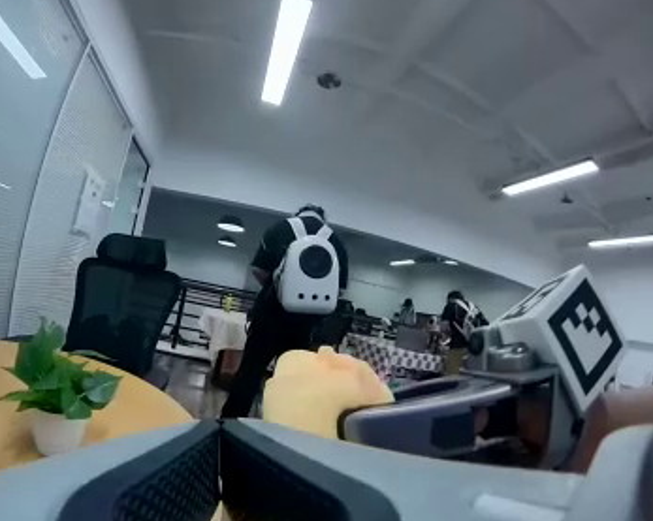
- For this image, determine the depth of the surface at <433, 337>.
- 3.41 metres
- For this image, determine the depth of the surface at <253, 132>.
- 3.61 metres
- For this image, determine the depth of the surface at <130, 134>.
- 2.21 metres
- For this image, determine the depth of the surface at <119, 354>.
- 0.96 metres
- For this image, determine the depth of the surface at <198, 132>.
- 3.37 metres
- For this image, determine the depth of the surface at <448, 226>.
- 4.81 metres
